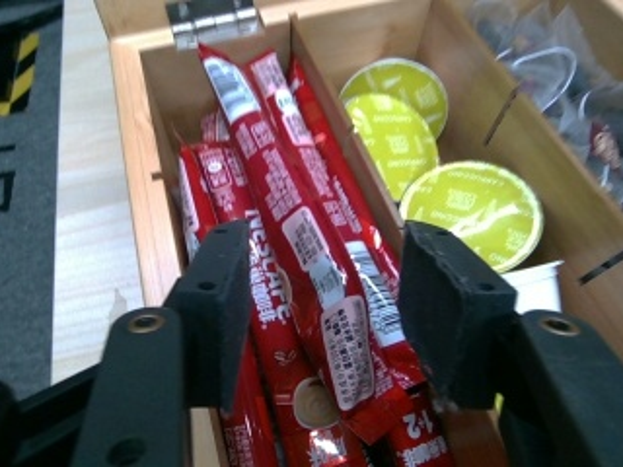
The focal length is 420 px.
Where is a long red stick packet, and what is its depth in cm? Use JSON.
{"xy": [329, 316], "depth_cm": 10.8}
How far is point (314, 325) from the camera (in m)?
0.113
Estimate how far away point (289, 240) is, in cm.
12.3
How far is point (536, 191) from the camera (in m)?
0.165
